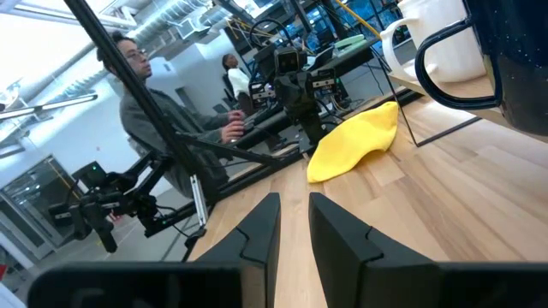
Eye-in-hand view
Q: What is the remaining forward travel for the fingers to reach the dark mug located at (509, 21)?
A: 0.053 m
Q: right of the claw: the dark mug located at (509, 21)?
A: yes
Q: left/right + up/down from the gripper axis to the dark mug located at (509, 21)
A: right: 0.106 m and up: 0.070 m
